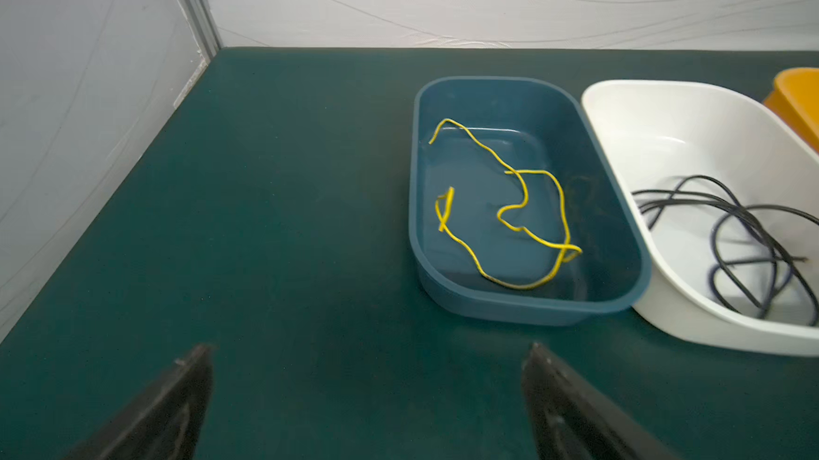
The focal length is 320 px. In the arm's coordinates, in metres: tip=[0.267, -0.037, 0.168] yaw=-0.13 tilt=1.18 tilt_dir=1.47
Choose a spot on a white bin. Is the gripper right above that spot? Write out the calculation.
White bin: pixel (675, 130)
Where the gripper would land: (378, 431)
Gap right in the picture ≈ 0.343 m
Gap up in the picture ≈ 0.248 m
Picture right, in the arm's axes = (cos(yaw), sin(yaw)) = (cos(-0.13), sin(-0.13)) = (0.992, -0.130)
Picture up, in the arm's axes = (-sin(yaw), cos(yaw)) = (0.130, 0.992)
Move = gap right × picture right + gap up × picture up = 0.343 × (0.992, -0.130) + 0.248 × (0.130, 0.992) = (0.372, 0.201) m
Goal = tip + move = (0.267, -0.037) + (0.372, 0.201) = (0.639, 0.164) m
Length of the move = √(0.372² + 0.201²) = 0.423 m
Lined up (within 0.02 m)? 0.423 ≥ 0.02, so no
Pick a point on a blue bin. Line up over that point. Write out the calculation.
Blue bin: pixel (518, 115)
Where the gripper would land: (378, 431)
Gap right in the picture ≈ 0.177 m
Gap up in the picture ≈ 0.277 m
Picture right, in the arm's axes = (cos(yaw), sin(yaw)) = (cos(-0.13), sin(-0.13)) = (0.992, -0.130)
Picture up, in the arm's axes = (-sin(yaw), cos(yaw)) = (0.130, 0.992)
Move = gap right × picture right + gap up × picture up = 0.177 × (0.992, -0.130) + 0.277 × (0.130, 0.992) = (0.212, 0.252) m
Goal = tip + move = (0.267, -0.037) + (0.212, 0.252) = (0.479, 0.215) m
Length of the move = √(0.212² + 0.252²) = 0.329 m
Lined up already (within 0.02 m)? 0.329 ≥ 0.02, so no
